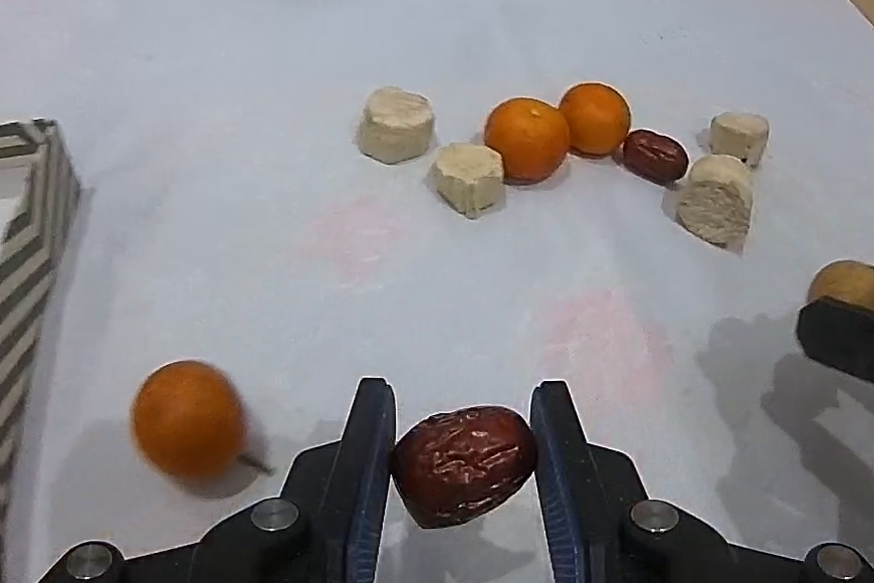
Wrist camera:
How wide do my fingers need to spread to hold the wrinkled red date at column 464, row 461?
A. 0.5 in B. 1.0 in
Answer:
B.
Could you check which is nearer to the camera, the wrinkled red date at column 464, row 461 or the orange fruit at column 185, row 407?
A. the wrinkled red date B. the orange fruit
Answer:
A.
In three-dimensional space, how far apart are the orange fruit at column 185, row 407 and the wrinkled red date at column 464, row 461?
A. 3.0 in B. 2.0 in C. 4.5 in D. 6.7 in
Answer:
A.
